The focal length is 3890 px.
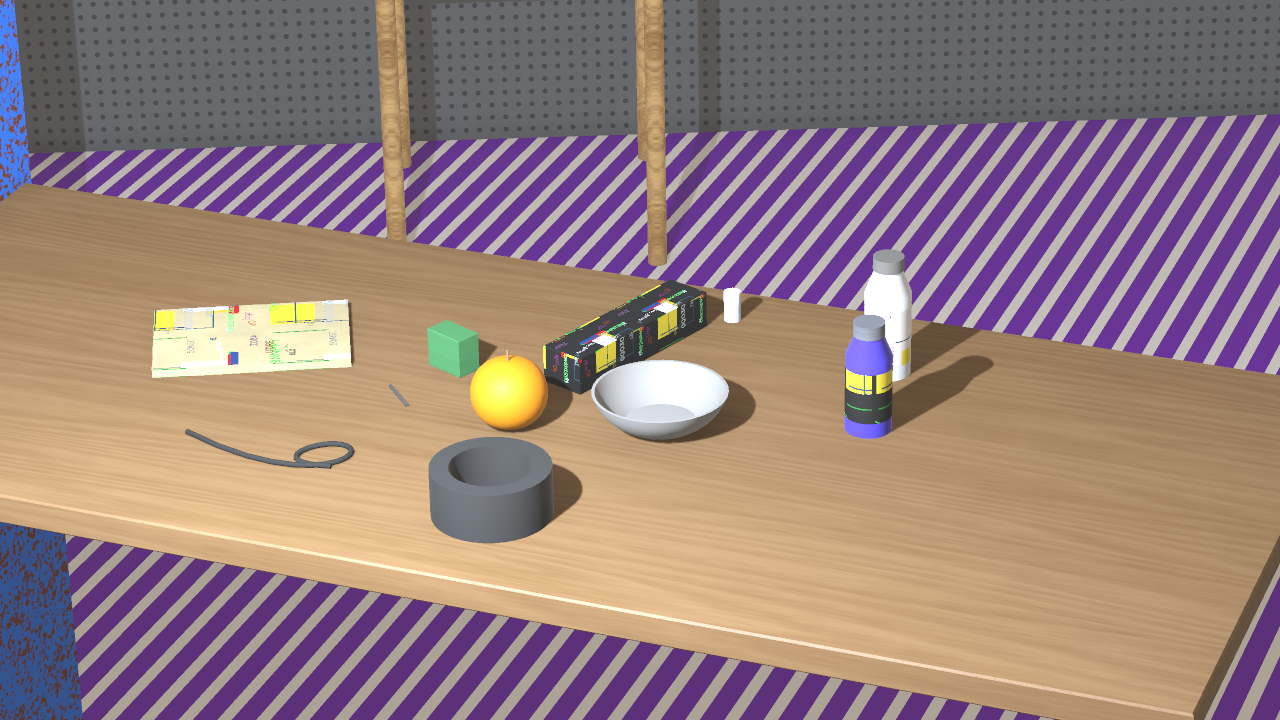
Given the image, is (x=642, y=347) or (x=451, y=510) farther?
(x=642, y=347)

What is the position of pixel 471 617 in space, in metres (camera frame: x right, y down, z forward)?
(-0.208, 0.318, 4.808)

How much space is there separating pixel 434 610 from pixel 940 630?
1603mm

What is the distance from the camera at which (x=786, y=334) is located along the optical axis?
3.81 meters

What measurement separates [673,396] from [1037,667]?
0.57 metres

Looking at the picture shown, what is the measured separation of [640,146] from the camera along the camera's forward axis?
19.788ft

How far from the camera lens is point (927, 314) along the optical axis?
18.179 feet

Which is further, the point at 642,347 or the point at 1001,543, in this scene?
the point at 642,347

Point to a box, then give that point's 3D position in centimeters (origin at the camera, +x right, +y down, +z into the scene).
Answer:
[625, 335], at (-1.4, -2.4, 373.4)

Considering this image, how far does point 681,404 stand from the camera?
144.67 inches

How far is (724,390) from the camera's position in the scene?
3.64 m

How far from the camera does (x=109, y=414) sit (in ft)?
12.10

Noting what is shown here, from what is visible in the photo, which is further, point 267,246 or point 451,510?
point 267,246

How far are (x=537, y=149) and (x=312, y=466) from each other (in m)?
2.54

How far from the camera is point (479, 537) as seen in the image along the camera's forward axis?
3.45m

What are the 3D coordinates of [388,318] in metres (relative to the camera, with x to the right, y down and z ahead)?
(-0.250, -0.041, 3.862)

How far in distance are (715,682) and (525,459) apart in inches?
47.66

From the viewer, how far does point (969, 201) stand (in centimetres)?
588.3
